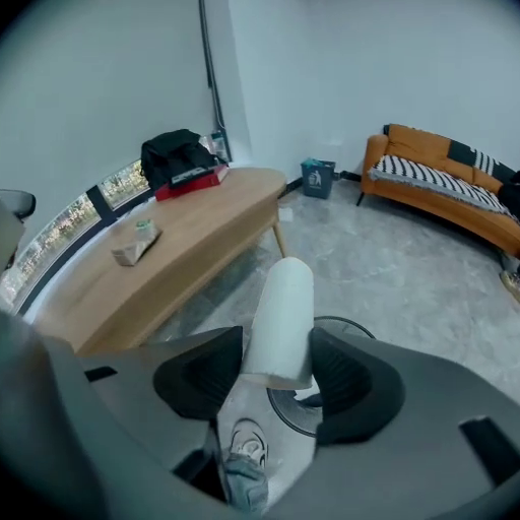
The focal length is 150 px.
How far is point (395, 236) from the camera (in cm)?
83.7
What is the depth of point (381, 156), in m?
0.789
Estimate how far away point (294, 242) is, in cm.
89.2
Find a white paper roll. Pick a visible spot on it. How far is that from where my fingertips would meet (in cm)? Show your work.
Where the fingertips would meet: pixel (269, 331), depth ≈ 10.7 cm
White paper roll: pixel (275, 360), depth ≈ 7.9 cm
Forward = object depth - fingertip depth = 7.9 - 10.7 = -2.8 cm
Right of the fingertips ≈ 0.5 cm
Down from the fingertips ≈ 0.5 cm
Straight-line distance = √(forward² + right² + down²) = √((-2.8)² + 0.5² + 0.5²) = 2.9 cm
